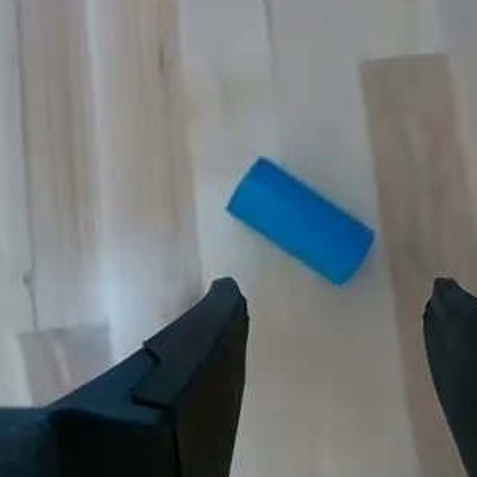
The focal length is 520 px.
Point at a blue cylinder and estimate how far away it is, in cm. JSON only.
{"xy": [321, 236], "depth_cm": 21.8}
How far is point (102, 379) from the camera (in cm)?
6.5
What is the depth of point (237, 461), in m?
0.23
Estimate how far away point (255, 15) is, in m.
0.26
